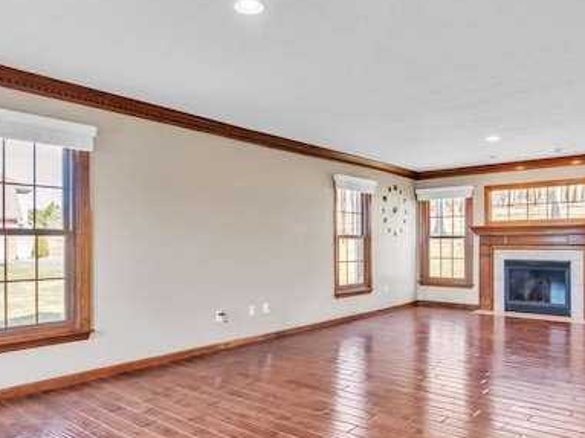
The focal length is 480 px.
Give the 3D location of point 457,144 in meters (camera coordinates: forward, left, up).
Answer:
(6.09, -2.08, 0.93)

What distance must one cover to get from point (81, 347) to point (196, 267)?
4.33ft

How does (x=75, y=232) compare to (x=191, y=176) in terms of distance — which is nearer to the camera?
(x=75, y=232)

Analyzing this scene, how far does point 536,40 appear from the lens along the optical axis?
120 inches

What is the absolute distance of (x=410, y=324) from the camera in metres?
6.57

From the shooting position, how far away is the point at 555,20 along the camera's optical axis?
278 cm

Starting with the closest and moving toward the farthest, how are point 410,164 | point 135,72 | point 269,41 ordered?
point 269,41, point 135,72, point 410,164

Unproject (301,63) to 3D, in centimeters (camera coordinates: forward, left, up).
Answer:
(350, -7, 110)

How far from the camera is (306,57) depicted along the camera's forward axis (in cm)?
338

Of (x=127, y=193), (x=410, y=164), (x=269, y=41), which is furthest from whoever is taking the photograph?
(x=410, y=164)

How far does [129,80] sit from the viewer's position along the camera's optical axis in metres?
3.91

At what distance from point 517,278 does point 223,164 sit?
5024mm

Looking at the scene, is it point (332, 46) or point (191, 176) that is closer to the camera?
point (332, 46)

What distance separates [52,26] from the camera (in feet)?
9.76

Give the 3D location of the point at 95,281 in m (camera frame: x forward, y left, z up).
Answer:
(4.14, 1.67, -0.54)

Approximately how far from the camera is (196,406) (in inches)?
134

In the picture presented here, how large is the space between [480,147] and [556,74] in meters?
2.70

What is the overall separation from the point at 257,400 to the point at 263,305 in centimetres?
218

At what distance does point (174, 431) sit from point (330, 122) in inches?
134

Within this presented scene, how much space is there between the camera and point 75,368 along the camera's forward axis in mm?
3994

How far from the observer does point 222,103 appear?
4.49m

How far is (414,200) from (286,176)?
3.39 meters

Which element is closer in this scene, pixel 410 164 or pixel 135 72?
pixel 135 72
